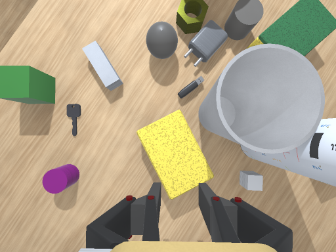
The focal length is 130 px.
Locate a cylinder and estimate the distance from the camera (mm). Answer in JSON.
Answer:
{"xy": [60, 179], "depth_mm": 172}

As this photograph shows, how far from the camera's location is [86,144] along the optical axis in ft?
0.649

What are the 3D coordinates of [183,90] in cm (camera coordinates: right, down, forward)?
(2.2, -5.1, 19.1)

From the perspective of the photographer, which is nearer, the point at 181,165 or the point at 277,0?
the point at 181,165

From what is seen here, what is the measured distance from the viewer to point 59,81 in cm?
19.9

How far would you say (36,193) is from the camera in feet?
0.639

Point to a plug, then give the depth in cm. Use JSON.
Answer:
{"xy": [190, 87], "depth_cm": 19.1}

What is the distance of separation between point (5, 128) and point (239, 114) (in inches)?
13.31

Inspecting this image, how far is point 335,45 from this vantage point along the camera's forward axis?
8.24 inches

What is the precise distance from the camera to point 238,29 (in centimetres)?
18.7

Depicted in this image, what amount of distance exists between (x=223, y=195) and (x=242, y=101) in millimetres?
138

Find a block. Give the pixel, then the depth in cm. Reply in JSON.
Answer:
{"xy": [251, 180], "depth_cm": 18.1}

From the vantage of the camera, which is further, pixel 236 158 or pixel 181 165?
pixel 236 158

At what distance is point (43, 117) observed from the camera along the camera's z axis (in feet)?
0.649

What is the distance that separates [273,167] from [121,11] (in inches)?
12.98

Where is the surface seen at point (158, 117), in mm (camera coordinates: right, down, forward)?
(-15, -12, 201)

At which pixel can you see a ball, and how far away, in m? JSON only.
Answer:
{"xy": [161, 40], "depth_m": 0.163}

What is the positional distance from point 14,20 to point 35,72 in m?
0.397

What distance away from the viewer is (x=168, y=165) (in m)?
0.167

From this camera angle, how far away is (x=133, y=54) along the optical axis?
0.203 m

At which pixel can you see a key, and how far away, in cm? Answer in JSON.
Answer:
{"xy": [74, 114], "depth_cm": 19.6}

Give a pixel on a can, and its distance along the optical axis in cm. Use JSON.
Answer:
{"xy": [308, 155], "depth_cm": 10.3}

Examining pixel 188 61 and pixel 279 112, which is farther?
pixel 188 61
